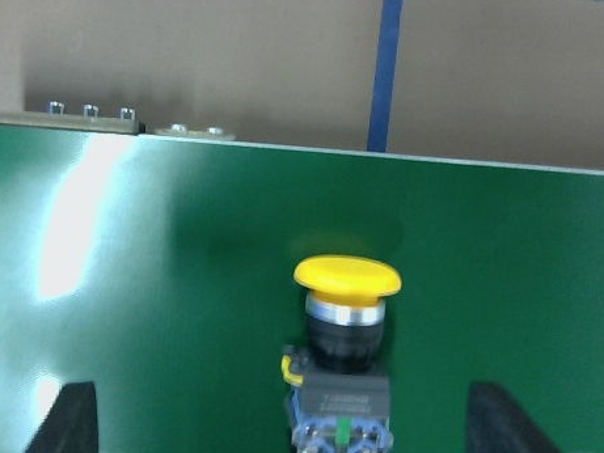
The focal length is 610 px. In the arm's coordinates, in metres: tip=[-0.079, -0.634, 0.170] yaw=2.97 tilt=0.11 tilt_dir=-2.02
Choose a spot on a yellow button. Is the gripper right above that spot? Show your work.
Yellow button: pixel (339, 279)
Going straight down, the gripper lands at: (266, 314)
Offset right in the picture ≈ 0.028 m
Offset up in the picture ≈ 0.016 m
Picture right, in the arm's axes = (cos(yaw), sin(yaw)) = (cos(2.97), sin(2.97)) = (-0.985, 0.171)
Picture up, in the arm's axes = (-sin(yaw), cos(yaw)) = (-0.171, -0.985)
Move = offset right * picture right + offset up * picture up = 0.028 * (-0.985, 0.171) + 0.016 * (-0.171, -0.985) = (-0.030, -0.011) m
Goal = tip + move = (-0.079, -0.634) + (-0.030, -0.011) = (-0.109, -0.645) m
Length of the move = sqrt((-0.030)^2 + (-0.011)^2) = 0.032 m
Lined up (within 0.02 m)? 0.032 >= 0.02, so no
